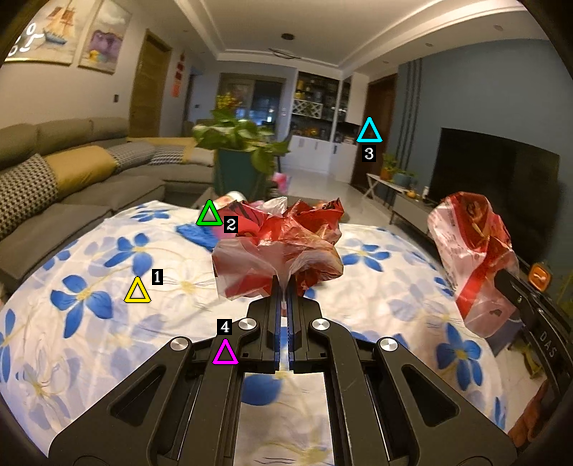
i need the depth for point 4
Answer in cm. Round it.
6cm

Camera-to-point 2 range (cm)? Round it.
39cm

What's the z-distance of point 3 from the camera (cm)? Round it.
382cm

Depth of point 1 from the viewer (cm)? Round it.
22cm

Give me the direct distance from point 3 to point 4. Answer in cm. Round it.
460cm

